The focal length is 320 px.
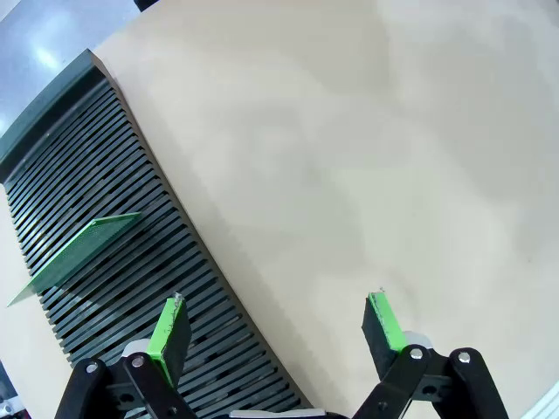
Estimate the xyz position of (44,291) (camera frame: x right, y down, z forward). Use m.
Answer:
(-0.226, 0.074, 0.240)

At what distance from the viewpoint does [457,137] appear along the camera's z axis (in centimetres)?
24.3

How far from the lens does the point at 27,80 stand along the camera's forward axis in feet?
4.355

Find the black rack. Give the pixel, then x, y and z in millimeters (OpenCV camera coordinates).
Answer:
[114,157], at (-142, -49, 247)

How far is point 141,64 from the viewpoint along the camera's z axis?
0.282 m

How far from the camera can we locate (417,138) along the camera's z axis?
24.6cm

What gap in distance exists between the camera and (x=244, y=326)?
0.224 metres

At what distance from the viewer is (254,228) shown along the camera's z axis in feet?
0.817

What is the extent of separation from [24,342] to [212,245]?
264 millimetres

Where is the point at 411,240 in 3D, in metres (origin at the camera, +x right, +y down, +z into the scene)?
(0.106, 0.021, 0.237)

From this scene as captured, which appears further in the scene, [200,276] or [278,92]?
[278,92]

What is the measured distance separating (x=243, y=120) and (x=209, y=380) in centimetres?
21.4

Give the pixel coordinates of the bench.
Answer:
(367, 131)

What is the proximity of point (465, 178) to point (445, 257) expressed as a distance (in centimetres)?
7.1

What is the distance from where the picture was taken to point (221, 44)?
27.5cm

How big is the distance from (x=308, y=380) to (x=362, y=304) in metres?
0.076

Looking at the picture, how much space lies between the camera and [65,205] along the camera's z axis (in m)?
0.245

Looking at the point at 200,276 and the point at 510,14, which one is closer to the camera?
the point at 200,276
